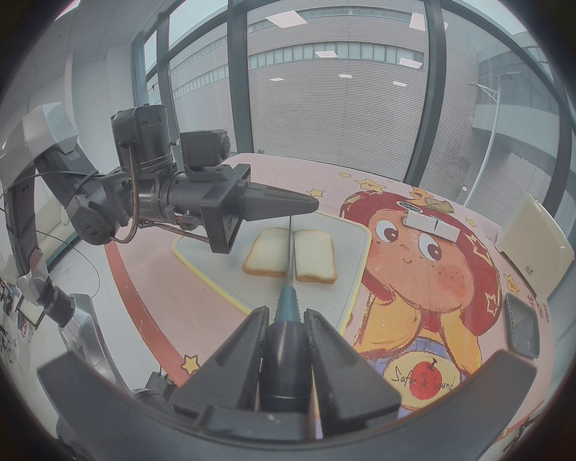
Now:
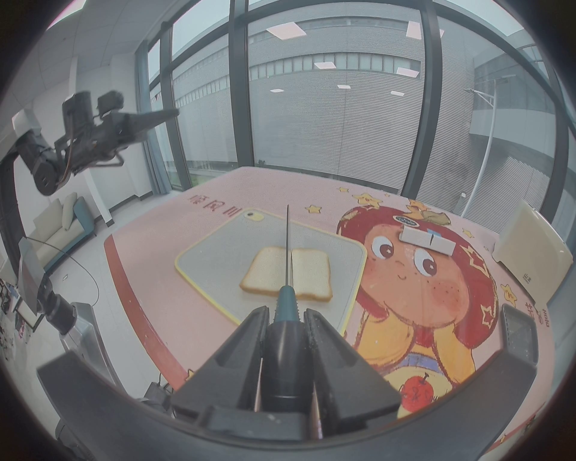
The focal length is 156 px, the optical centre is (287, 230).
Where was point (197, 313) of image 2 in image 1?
[195, 296]
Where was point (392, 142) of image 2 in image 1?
[393, 133]
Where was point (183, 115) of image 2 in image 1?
[181, 105]
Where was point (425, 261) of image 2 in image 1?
[429, 246]
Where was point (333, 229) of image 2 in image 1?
[336, 212]
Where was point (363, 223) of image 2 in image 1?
[366, 207]
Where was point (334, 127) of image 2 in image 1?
[336, 116]
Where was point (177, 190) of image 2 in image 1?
hidden
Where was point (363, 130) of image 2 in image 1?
[364, 119]
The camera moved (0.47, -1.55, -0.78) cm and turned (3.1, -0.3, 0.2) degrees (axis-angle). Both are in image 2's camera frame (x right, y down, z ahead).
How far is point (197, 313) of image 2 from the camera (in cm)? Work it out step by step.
Match in image 1: (195, 296)
Lens distortion: too large to triangulate
Depth by eye ≈ 15.4 cm
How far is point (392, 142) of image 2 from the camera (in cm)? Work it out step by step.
Match in image 1: (393, 133)
Lens distortion: too large to triangulate
Depth by eye ≈ 86.4 cm
